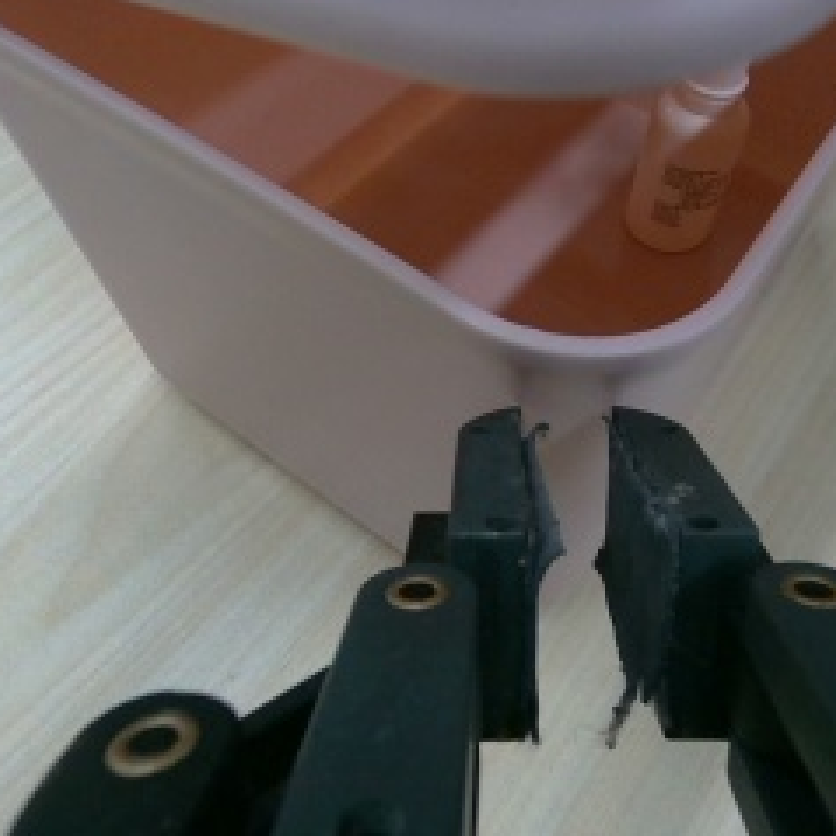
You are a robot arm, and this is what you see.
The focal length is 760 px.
How far does the small bottle at (680, 159) extend at its longest? Give it in cm.
About 6.1 centimetres.

The small bottle at (680, 159): how wide? Give it in cm.
About 2.9 centimetres.

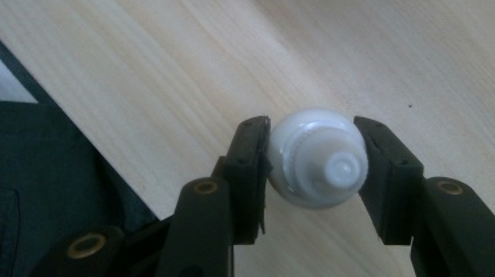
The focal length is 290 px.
The white bottle at (318, 160): how wide? Give it in cm.
About 2.8 centimetres.

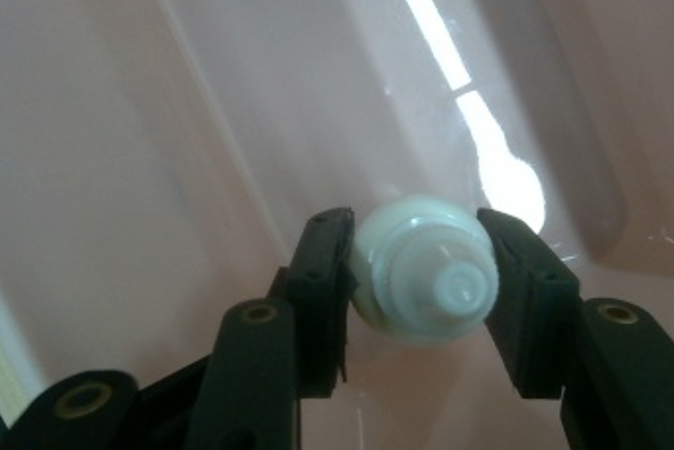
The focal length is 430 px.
The small white bottle at (426, 283): how wide? Give it in cm.
About 2.8 centimetres.

